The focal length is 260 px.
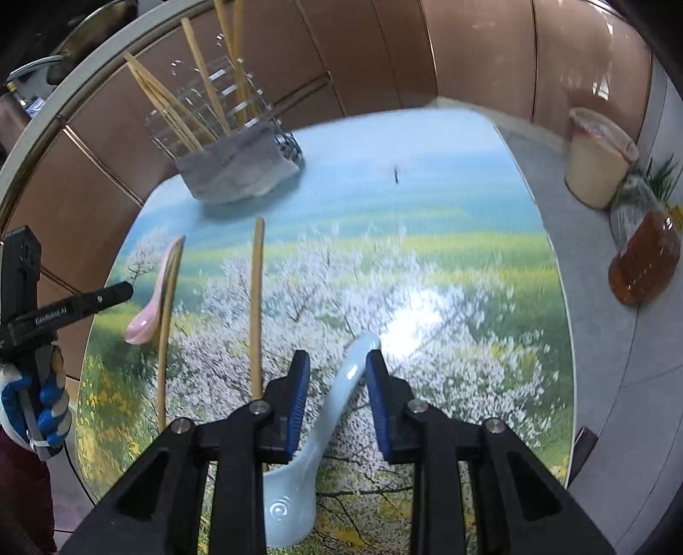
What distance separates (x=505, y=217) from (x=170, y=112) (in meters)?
0.343

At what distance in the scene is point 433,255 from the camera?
17.0cm

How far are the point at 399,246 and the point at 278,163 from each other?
0.139 metres

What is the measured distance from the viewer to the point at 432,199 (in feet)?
0.627

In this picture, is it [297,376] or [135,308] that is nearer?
[297,376]

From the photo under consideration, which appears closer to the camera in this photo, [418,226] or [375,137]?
[418,226]

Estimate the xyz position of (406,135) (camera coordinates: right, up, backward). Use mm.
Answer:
(73, 164, -239)

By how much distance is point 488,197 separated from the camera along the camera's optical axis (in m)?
0.175

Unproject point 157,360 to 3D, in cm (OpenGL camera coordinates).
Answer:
(-17.8, -7.2, -20.8)

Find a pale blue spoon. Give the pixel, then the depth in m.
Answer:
(325, 436), 0.130 m

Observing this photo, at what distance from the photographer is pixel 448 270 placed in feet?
0.531

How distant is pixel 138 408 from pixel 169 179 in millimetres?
417

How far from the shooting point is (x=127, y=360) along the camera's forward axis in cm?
22.6

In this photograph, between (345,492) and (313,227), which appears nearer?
(345,492)

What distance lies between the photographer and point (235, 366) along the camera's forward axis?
17.9 centimetres

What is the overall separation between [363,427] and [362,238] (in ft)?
0.431

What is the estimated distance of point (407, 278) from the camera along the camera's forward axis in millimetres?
169

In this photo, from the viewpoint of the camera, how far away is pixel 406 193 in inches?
7.97
